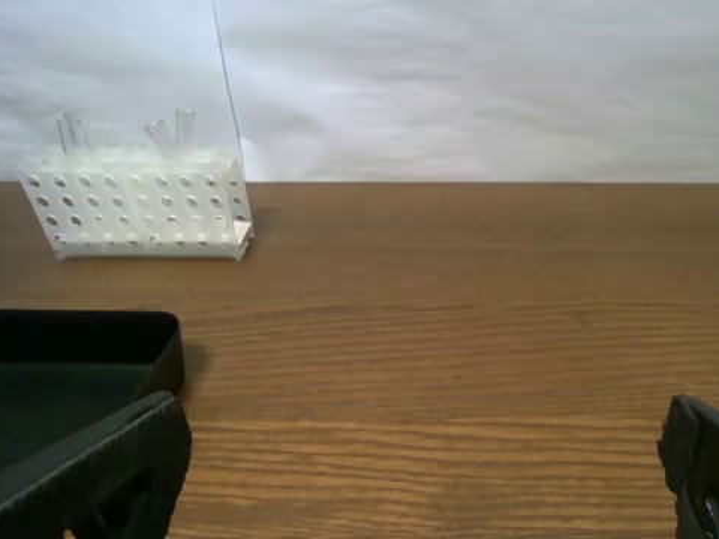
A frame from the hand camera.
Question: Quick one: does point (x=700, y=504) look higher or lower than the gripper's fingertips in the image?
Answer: Lower

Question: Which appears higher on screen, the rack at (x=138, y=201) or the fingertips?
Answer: The rack at (x=138, y=201)

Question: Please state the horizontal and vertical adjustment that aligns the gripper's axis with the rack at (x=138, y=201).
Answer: Left 25.8 cm and down 7.4 cm

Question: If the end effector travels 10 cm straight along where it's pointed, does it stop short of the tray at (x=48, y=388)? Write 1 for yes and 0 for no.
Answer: 1

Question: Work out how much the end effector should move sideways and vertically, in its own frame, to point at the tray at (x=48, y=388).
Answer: Left 25.5 cm and down 14.9 cm

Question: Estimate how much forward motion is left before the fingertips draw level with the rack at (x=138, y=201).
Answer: About 33.3 cm

